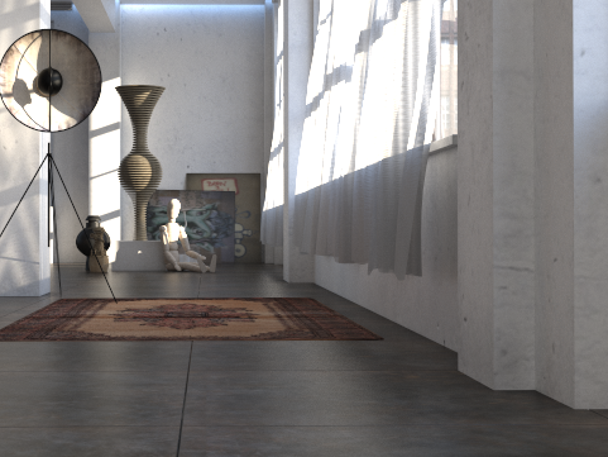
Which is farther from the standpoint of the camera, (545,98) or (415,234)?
(415,234)

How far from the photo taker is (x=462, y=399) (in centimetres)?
328

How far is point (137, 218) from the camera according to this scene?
46.2 ft

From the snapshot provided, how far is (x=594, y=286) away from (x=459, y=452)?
84cm

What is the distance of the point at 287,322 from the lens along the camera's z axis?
592 cm

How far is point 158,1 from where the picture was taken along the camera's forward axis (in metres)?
16.9

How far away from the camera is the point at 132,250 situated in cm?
1375

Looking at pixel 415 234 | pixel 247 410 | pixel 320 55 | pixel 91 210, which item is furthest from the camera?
pixel 91 210

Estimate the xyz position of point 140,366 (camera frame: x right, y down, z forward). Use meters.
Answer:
(-0.59, 0.50, 4.00)

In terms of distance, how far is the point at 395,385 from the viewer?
11.7ft

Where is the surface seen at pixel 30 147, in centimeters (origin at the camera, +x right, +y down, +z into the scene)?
(-205, -61, 828)

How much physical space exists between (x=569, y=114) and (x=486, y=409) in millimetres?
842

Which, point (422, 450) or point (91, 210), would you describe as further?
point (91, 210)

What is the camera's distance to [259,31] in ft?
57.0

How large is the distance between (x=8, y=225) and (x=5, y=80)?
1.16m

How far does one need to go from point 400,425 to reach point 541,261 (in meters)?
0.85

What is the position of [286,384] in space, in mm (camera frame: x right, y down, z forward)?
(-57, 494, 3566)

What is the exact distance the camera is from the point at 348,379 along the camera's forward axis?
12.1ft

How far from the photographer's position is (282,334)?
519 centimetres

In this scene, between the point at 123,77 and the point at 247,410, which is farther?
the point at 123,77

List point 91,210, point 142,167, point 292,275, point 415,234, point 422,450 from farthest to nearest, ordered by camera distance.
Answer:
point 91,210, point 142,167, point 292,275, point 415,234, point 422,450

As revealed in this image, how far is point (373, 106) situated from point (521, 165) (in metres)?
2.00

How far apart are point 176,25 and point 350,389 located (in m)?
14.4
